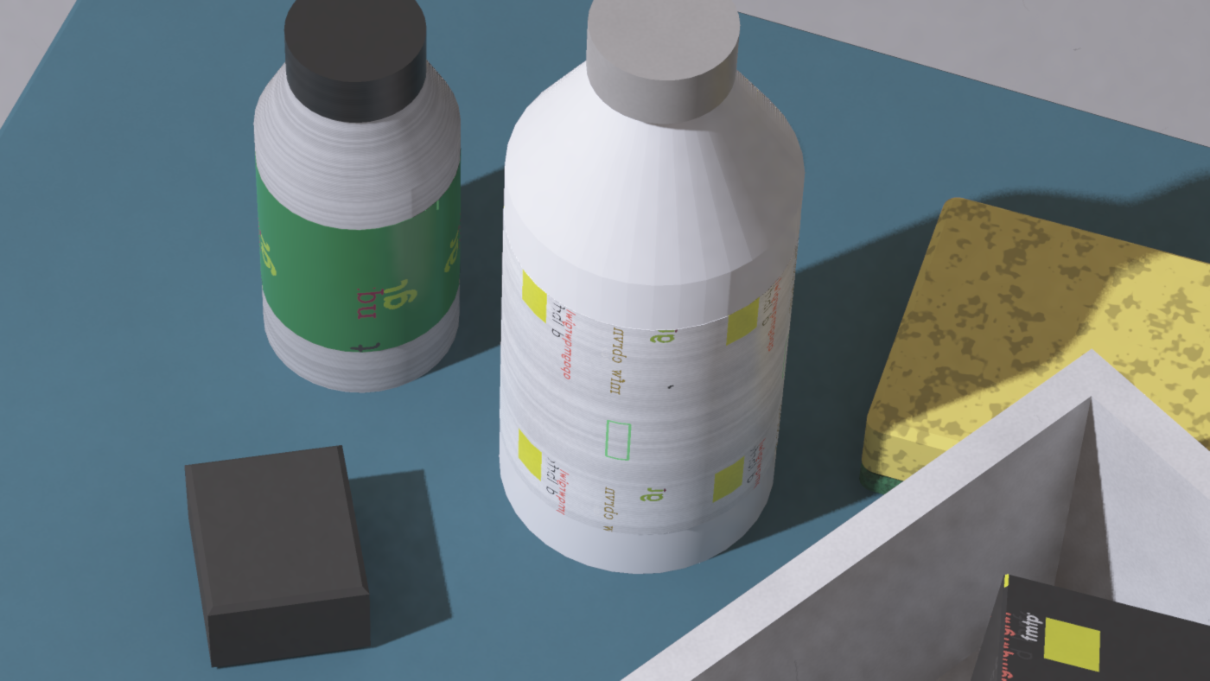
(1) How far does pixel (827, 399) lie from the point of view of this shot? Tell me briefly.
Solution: The camera sees pixel (827, 399) at a depth of 98.9 cm.
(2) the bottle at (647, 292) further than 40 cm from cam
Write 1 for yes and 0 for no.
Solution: 1
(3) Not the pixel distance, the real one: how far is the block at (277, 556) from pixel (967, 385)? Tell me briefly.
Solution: Measured point to point, the block at (277, 556) and pixel (967, 385) are 15.6 cm apart.
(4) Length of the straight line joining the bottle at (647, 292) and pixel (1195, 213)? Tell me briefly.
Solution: The bottle at (647, 292) and pixel (1195, 213) are 19.6 cm apart.
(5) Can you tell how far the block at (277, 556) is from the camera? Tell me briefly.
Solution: The estimated depth of the block at (277, 556) from the camera is 93.1 cm.
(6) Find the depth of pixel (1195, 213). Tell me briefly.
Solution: Pixel (1195, 213) sits 102.6 cm from the camera.
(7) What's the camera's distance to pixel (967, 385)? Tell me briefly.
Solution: Looking through the camera, pixel (967, 385) is about 96.1 cm away.
